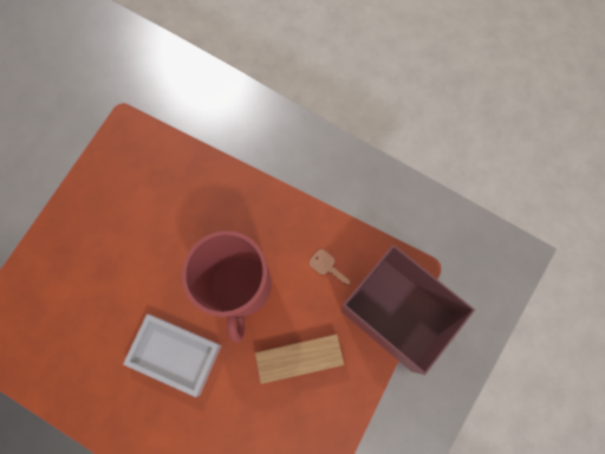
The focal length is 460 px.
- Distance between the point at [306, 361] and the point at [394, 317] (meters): 0.124
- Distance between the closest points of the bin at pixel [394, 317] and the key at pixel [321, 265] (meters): 0.014
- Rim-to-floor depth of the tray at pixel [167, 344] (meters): 0.012
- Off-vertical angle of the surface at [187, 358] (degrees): 90
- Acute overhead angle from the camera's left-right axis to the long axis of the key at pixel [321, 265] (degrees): 40
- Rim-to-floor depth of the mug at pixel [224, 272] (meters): 0.098
